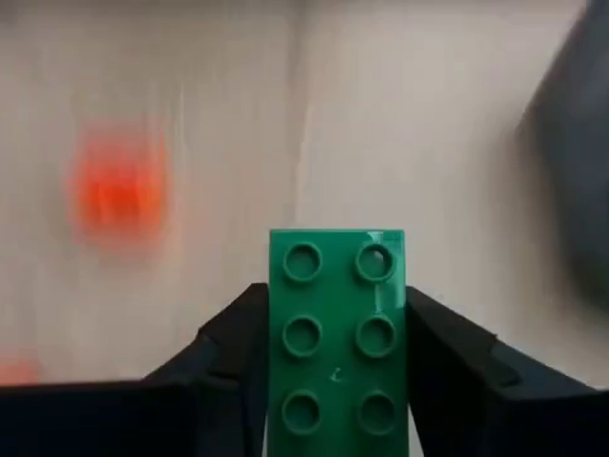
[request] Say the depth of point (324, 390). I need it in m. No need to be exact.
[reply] Roughly 0.08 m
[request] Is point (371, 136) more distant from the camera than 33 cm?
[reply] No
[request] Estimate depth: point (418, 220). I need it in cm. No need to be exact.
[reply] Roughly 19 cm
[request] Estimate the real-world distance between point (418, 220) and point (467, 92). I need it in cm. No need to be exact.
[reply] Roughly 8 cm
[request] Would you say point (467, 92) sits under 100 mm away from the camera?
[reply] No
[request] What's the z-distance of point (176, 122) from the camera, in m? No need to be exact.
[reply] Roughly 0.21 m
